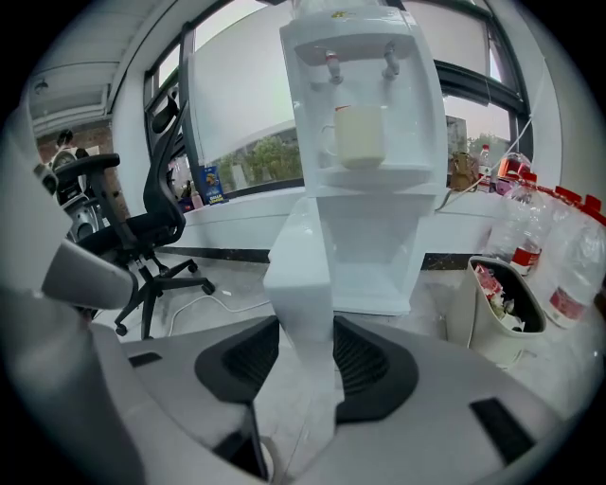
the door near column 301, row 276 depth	88mm
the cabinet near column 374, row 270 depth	424mm
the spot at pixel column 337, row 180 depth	259mm
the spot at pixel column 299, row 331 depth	96mm
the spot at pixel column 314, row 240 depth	125mm
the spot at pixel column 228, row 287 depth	685mm
